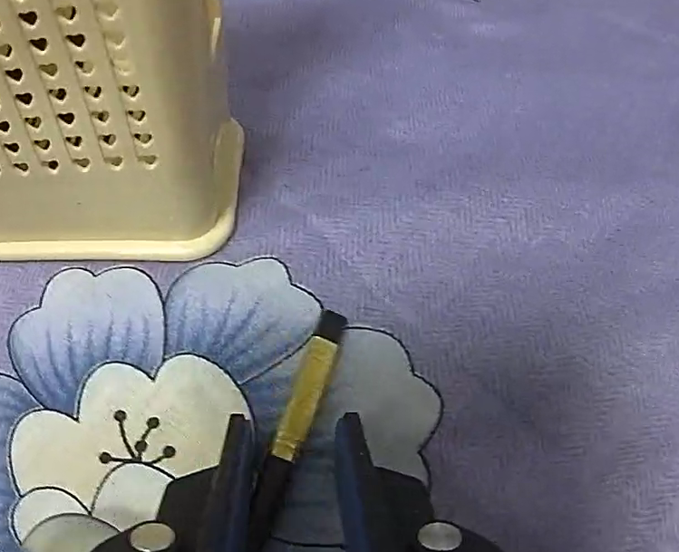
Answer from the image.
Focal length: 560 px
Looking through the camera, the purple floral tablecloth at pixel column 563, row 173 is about 177mm away.
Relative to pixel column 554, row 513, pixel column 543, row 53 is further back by 108mm.
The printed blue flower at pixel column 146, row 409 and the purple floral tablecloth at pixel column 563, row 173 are 149mm apart.
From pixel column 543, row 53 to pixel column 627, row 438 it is 171mm.
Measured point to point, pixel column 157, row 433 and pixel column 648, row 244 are 154mm apart.
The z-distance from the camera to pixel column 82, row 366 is 134mm.
